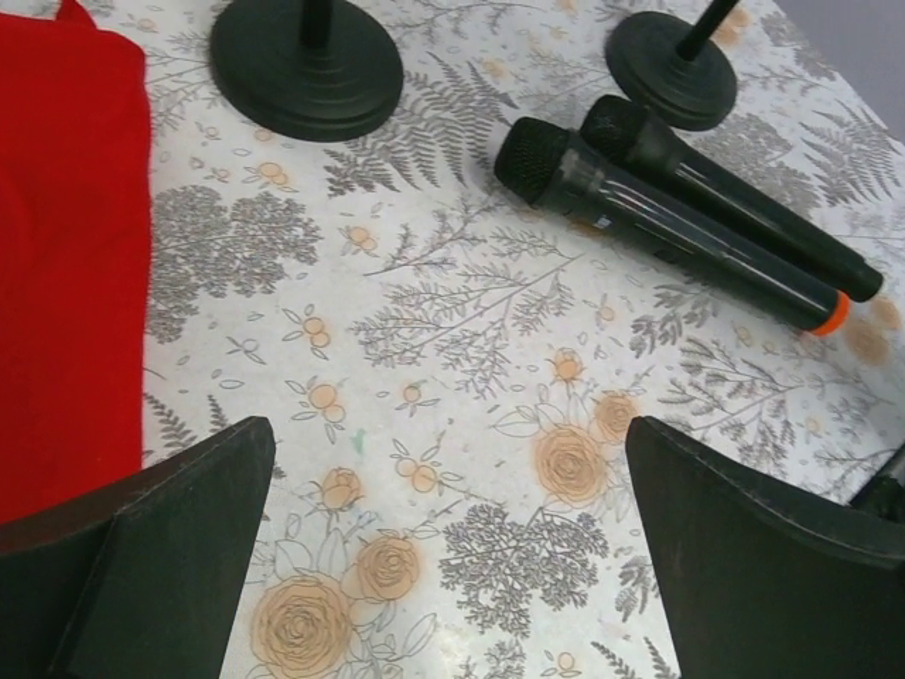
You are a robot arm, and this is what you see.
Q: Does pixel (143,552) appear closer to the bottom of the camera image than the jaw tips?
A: Yes.
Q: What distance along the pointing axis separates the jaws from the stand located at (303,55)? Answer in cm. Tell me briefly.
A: 26.7 centimetres along the approach axis.
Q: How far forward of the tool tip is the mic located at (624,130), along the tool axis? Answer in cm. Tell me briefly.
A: Looks like 25.8 centimetres.
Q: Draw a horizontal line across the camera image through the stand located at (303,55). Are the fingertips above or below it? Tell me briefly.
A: In the camera image, the fingertips are below the stand located at (303,55).
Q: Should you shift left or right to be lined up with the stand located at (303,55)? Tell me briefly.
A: Left, no doubt.
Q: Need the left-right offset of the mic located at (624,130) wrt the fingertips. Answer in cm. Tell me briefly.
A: Approximately 10.1 centimetres right.
